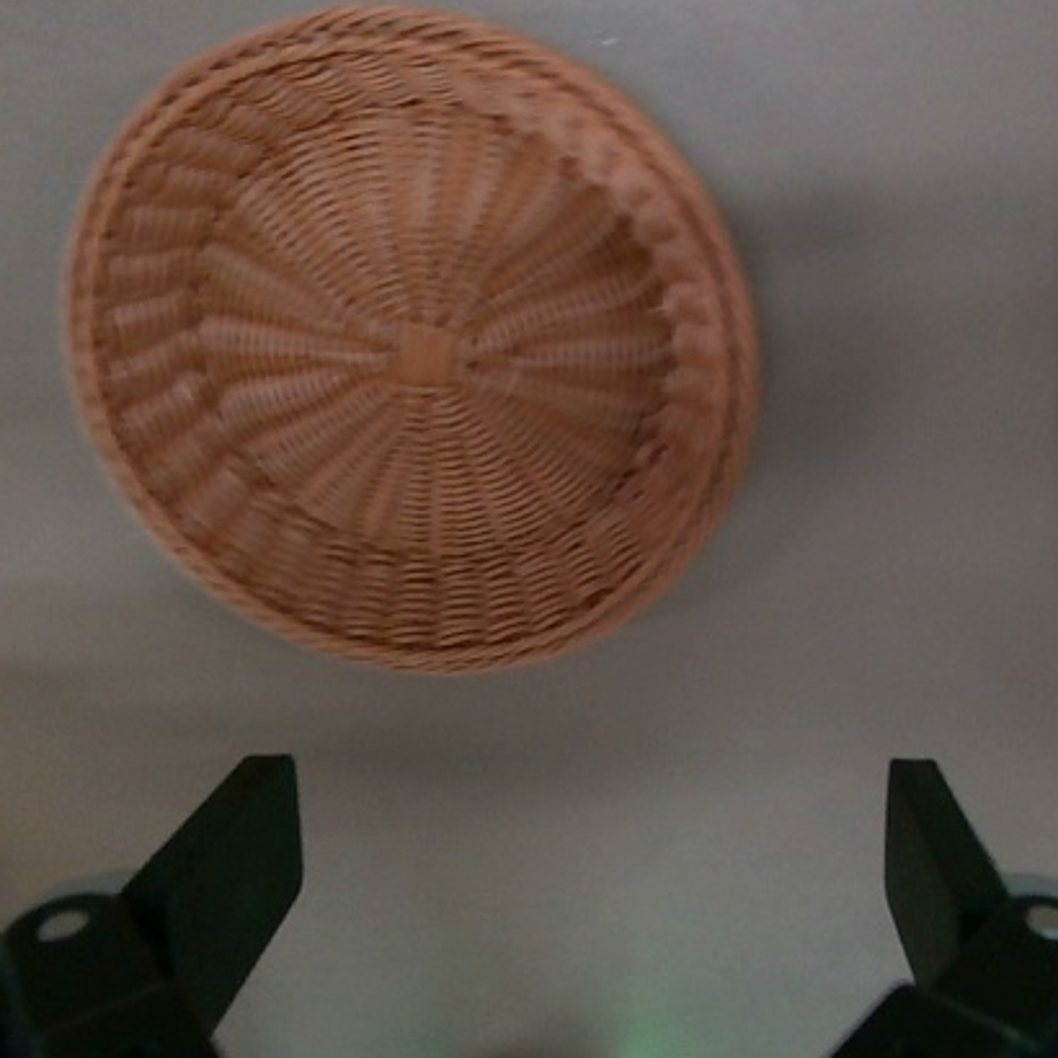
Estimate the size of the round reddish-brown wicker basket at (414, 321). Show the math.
True size ≈ 28.7 cm
Edge pixels: (93, 180), (728, 498)
Size in the image = √((728 - 93)² + (498 - 180)²) = 710 px
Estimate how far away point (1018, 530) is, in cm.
51.2
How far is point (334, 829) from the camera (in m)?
0.58
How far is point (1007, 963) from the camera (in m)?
0.10
